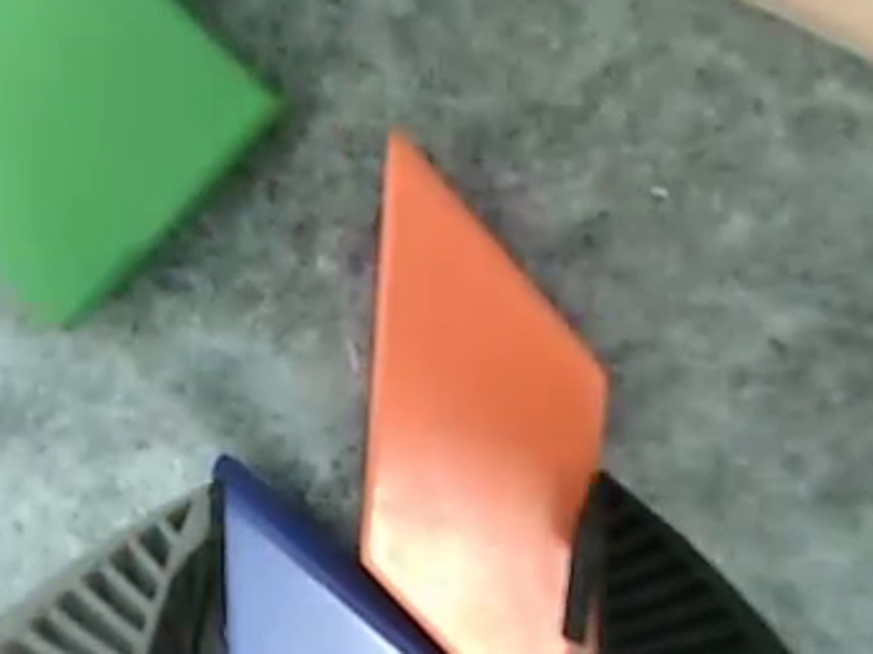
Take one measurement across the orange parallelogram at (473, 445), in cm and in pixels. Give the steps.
True size ≈ 2.5 cm
Edge pixels: (367, 439), (601, 454)
Size in the image = √((601 - 367)² + (454 - 439)²) = 234 px
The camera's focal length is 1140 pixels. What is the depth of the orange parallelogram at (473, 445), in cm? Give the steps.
Distance from the camera = focal length · true size / size in the image = 1140 · 2.5 / 234 = 12.2 cm
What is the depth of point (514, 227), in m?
0.125
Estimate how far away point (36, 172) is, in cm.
12.2
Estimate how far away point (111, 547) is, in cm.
10.7
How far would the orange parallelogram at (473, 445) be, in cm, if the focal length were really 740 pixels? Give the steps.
Distance from the camera = focal length · true size / size in the image = 740 · 2.5 / 234 = 7.9 cm
